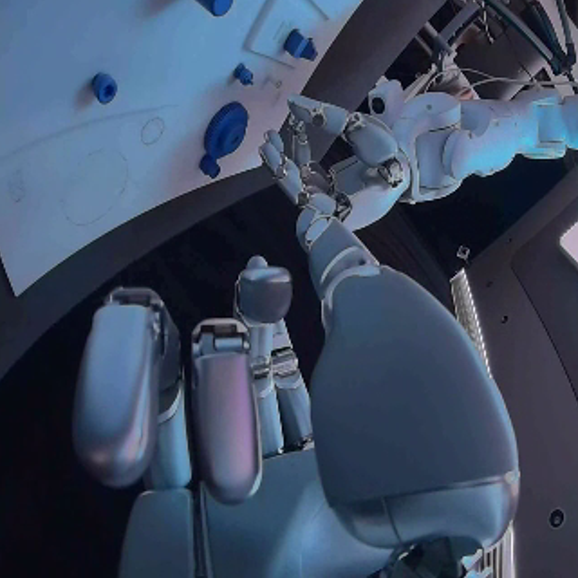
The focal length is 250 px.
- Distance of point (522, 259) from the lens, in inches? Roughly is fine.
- It's roughly 72 in from the lens.
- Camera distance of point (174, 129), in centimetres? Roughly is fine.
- The camera is 21 cm from point (174, 129).
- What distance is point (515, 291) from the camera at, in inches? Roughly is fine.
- Estimated at 70 in.
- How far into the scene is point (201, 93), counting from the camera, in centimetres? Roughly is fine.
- 20 cm.
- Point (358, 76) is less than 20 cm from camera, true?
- No.
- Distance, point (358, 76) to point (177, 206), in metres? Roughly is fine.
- Close to 0.46 m.
